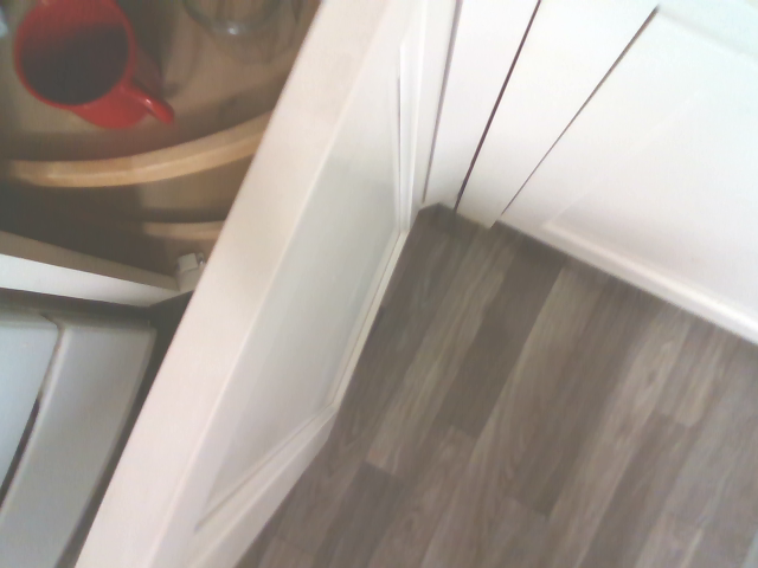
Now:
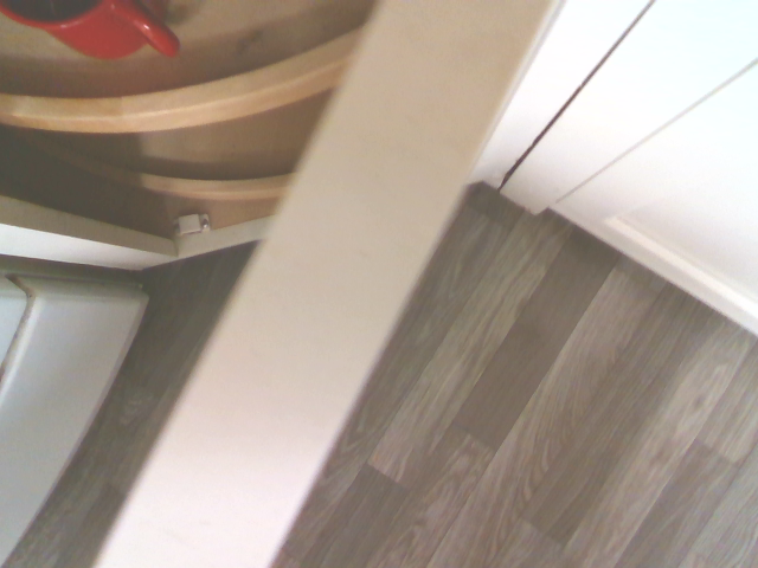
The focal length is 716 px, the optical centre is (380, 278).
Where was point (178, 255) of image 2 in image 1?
[179, 290]
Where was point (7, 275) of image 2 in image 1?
[40, 312]
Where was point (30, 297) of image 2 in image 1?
[60, 329]
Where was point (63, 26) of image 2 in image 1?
[85, 106]
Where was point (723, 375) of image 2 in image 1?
[669, 352]
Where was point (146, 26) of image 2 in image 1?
[148, 100]
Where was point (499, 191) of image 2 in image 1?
[455, 210]
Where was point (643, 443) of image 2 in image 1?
[606, 418]
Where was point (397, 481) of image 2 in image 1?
[392, 474]
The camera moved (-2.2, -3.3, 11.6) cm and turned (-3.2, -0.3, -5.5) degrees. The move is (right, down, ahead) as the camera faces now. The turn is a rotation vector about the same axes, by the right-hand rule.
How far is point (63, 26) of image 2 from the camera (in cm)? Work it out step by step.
Same point in image 1: (85, 106)
Lens distortion: small
With the camera's turn undone = (85, 106) rotated by (3.2, 0.3, 5.5) degrees = (105, 36)
Parallax in x = 105 - 63 = 42 px
Pixels from centre = 105 - 380 = -275 px
Depth = (focal length * move right - pixels from centre * move ahead) / parallax = (716 * (-2.2) - (-275) * 11.6) / 42 = (-1575.2 - (-3190)) / 42 = 1614.8 / 42 = 38.4 cm
